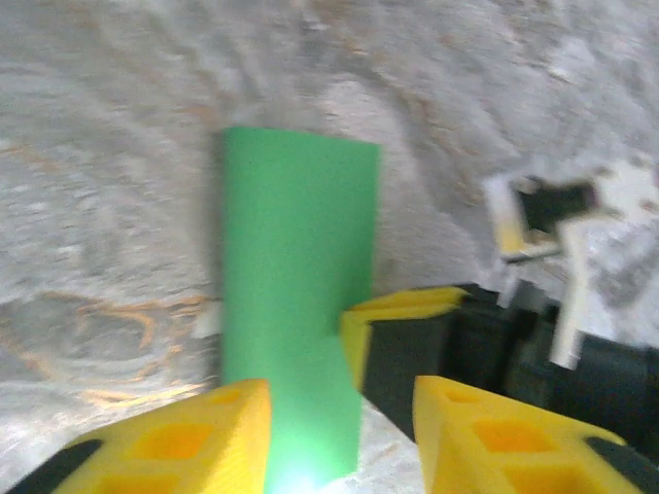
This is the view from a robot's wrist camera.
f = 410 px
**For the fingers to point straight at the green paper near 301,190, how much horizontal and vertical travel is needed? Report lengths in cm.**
1.8 centimeters left / 1.4 centimeters up

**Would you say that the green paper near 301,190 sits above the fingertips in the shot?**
yes

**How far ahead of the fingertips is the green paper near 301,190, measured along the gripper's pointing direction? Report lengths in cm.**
11.2 centimeters

